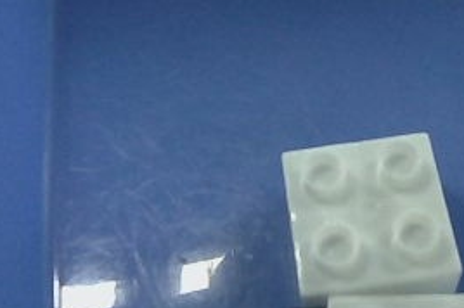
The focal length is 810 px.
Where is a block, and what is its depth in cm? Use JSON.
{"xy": [367, 203], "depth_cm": 16.5}
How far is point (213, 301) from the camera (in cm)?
17.2
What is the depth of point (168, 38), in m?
0.213
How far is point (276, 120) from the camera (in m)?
0.198
